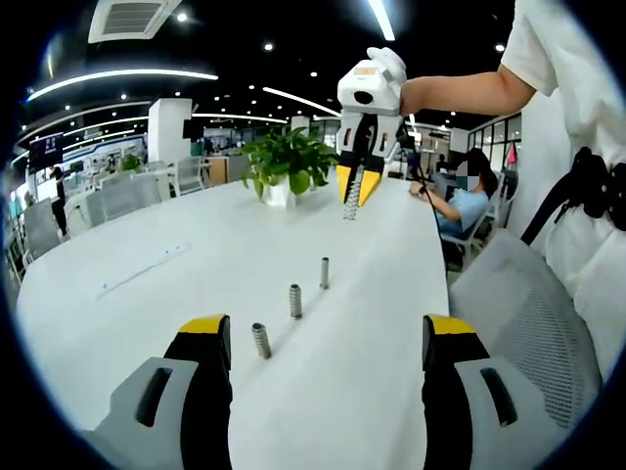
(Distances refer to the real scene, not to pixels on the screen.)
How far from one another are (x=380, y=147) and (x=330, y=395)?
296 mm

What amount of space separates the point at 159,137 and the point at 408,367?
21.331 ft

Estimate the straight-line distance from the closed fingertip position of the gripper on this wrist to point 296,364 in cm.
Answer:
14.4

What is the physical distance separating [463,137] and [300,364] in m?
6.455

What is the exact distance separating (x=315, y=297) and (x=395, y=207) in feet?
2.202

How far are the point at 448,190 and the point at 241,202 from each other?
243.1 centimetres

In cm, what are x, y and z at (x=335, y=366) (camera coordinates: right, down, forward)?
(1.5, 16.5, 20.9)

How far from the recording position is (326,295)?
1.102 ft

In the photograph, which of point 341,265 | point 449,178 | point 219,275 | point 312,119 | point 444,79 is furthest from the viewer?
point 312,119

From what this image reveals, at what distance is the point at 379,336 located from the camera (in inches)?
10.00

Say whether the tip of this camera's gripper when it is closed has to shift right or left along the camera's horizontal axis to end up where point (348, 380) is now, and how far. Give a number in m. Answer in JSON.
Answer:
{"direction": "right", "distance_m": 0.027}

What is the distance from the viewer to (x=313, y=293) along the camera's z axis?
338 millimetres

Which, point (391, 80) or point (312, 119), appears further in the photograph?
point (312, 119)

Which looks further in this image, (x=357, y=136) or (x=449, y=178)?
(x=449, y=178)

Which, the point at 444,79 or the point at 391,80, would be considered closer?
the point at 391,80

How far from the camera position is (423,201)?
1.024 m

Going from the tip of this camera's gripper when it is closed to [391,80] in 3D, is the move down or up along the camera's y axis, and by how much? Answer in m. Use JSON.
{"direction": "up", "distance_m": 0.227}

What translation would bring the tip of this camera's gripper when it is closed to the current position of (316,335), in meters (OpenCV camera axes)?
(-0.011, 0.086, 0.140)

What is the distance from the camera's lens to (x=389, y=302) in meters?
0.322

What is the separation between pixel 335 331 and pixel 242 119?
7.000m

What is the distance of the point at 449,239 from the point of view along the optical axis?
98.8 cm

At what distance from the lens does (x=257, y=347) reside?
0.670 ft

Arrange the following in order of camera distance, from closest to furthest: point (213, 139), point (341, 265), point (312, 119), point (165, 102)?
point (341, 265)
point (165, 102)
point (213, 139)
point (312, 119)

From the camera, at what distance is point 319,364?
211 millimetres

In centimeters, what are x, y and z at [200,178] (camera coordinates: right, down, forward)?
(-190.4, -78.7, 276.6)

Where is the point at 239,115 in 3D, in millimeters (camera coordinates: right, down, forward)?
(-2640, -3629, 5504)

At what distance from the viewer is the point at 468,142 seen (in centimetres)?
441.2
